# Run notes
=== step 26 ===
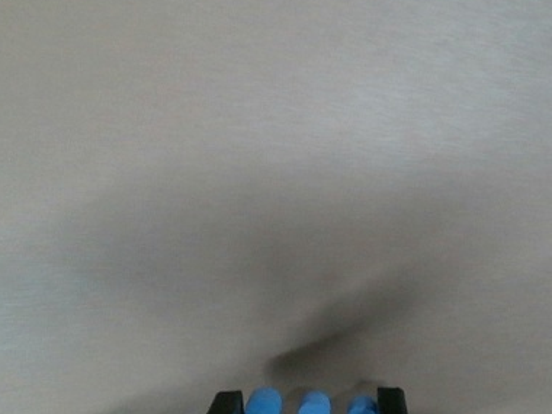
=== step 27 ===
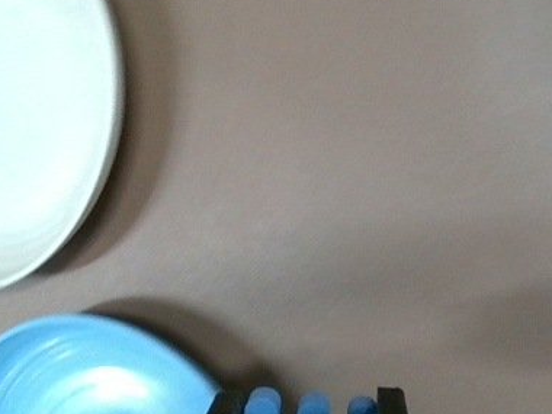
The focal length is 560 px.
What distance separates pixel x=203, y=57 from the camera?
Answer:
0.266 m, roughly.
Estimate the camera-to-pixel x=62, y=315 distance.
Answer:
Looks like 0.276 m.
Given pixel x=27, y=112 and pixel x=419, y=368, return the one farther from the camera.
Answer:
Farther: pixel x=27, y=112
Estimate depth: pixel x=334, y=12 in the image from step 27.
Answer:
Looks like 0.239 m.
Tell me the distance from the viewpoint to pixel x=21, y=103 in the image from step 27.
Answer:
The camera is 0.311 m from pixel x=21, y=103 in the image from step 27.
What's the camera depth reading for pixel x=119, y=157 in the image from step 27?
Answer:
Roughly 0.286 m from the viewpoint.
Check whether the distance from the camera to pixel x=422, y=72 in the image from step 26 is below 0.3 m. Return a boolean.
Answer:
True
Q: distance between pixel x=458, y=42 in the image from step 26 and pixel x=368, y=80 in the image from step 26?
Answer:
Best guess: 0.026 m.
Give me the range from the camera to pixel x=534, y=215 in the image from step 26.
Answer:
About 0.147 m from the camera.
